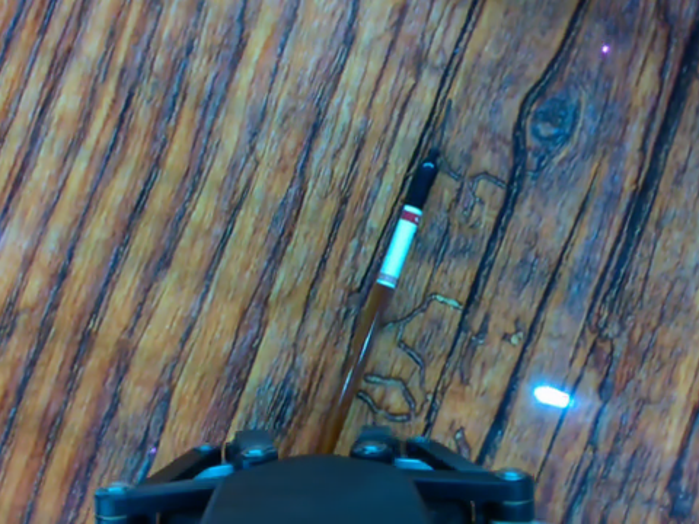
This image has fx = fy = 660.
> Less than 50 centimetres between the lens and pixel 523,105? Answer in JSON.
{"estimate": true}
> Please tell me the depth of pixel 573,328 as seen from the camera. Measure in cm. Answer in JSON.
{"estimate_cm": 28.6}
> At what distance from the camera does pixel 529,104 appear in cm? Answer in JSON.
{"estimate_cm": 29.7}
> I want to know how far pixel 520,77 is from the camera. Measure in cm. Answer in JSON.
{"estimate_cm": 29.9}
